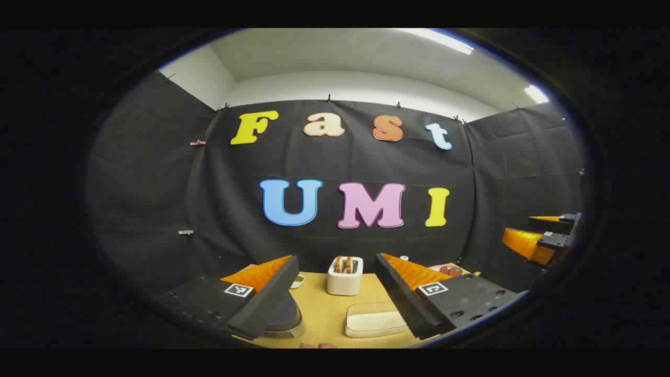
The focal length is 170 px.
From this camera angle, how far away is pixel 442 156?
2.874 feet

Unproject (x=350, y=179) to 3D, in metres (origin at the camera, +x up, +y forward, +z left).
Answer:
(0.064, 0.864, -0.076)

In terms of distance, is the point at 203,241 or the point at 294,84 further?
the point at 294,84

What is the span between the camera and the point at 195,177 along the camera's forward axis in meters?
0.79

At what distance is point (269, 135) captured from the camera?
0.86 meters

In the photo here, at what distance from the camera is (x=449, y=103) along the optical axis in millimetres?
995

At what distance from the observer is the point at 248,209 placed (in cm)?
82.9

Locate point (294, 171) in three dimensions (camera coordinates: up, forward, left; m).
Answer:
(0.115, 0.855, 0.219)

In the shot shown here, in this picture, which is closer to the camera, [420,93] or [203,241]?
[203,241]

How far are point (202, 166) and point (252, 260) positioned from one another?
2.457ft

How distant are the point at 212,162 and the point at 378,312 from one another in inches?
48.73

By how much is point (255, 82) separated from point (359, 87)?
0.86 meters

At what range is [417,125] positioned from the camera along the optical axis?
0.91 m

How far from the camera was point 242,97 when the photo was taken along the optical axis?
3.218 feet

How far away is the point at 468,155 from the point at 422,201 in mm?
540

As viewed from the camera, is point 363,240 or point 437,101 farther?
point 437,101

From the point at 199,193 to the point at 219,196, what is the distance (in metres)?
0.18

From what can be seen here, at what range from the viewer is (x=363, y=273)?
834 millimetres

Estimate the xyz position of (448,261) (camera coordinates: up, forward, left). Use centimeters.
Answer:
(-48.9, 76.3, -69.2)

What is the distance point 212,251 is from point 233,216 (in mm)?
344

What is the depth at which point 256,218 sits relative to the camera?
829 mm
